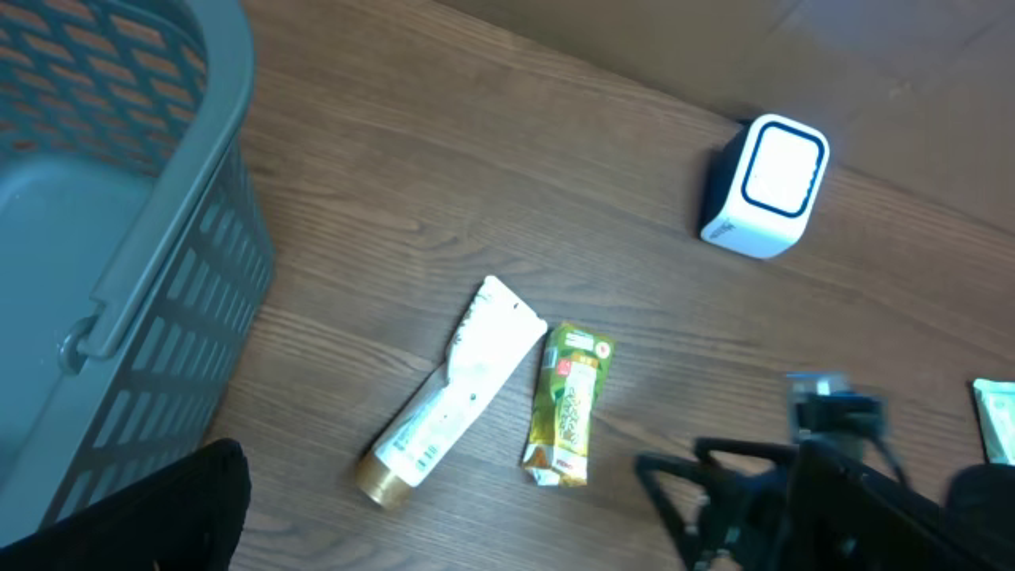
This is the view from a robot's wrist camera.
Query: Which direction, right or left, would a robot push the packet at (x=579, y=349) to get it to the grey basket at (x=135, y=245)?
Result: Left.
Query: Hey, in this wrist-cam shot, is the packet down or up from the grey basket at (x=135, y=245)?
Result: Down.
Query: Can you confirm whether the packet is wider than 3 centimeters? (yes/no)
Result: Yes.
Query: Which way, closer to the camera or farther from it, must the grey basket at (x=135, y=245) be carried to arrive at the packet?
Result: Farther.
